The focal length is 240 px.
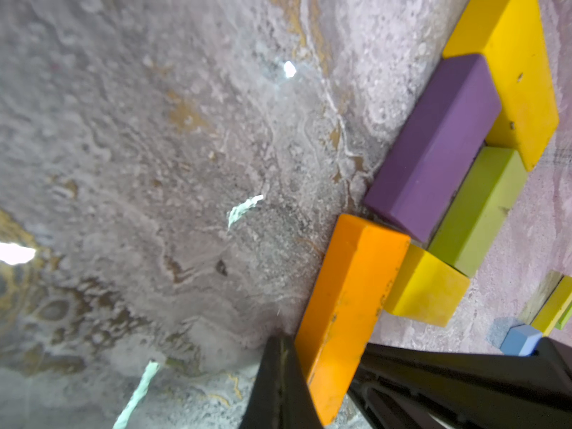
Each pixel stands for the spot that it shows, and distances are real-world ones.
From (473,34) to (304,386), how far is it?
0.12 metres

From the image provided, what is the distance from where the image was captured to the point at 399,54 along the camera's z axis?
0.08m

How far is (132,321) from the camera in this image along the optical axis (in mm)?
66

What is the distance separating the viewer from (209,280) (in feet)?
0.24

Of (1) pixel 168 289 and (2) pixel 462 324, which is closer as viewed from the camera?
(1) pixel 168 289

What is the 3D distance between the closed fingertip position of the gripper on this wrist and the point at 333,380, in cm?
2.5

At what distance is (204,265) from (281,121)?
46 millimetres

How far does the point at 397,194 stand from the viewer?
85 mm

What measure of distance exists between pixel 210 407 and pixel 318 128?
0.10m

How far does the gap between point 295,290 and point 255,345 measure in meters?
0.03

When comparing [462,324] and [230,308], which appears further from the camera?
[462,324]

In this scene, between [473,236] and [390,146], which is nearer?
[390,146]

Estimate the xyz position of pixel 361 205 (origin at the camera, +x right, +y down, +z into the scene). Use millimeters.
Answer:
(30, -4, 97)

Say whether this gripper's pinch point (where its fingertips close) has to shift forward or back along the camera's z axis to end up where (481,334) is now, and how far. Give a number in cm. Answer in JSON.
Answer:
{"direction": "forward", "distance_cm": 13.6}

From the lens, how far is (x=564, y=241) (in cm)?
28.0

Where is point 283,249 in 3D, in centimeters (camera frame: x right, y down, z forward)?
(-0.1, 1.1, 8.4)

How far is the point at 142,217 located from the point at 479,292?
0.789 ft

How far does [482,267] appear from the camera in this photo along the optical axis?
18.1cm

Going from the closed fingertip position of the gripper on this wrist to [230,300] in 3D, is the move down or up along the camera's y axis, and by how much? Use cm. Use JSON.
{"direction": "up", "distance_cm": 2.2}

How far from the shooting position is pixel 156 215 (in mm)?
61

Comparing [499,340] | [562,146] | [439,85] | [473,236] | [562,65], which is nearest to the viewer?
[439,85]

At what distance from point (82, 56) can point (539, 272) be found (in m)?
0.40

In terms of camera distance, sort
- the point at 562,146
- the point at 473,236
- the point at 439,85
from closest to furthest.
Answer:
1. the point at 439,85
2. the point at 473,236
3. the point at 562,146

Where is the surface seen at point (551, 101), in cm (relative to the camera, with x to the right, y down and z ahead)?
(12.8, -5.1, 11.9)

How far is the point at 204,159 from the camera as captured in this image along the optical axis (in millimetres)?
62

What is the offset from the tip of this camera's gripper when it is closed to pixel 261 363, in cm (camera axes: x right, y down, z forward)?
(-0.5, -0.4, -1.8)

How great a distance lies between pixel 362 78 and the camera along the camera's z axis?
7.9 centimetres
